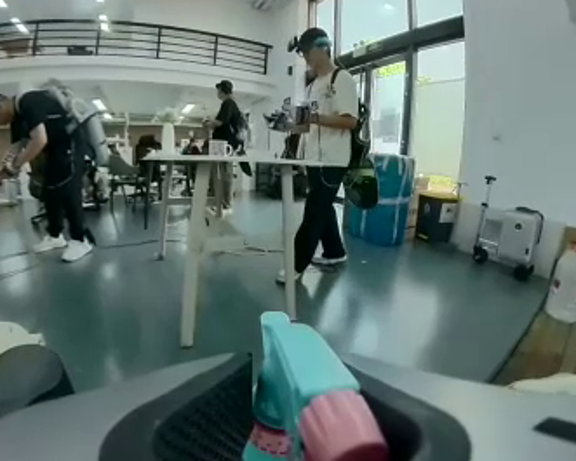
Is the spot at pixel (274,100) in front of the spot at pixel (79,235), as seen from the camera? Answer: no
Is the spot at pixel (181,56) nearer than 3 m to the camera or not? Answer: no
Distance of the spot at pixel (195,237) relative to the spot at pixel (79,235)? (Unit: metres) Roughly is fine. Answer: around 1.4 m
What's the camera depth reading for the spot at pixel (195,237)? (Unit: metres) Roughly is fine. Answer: around 0.9 m
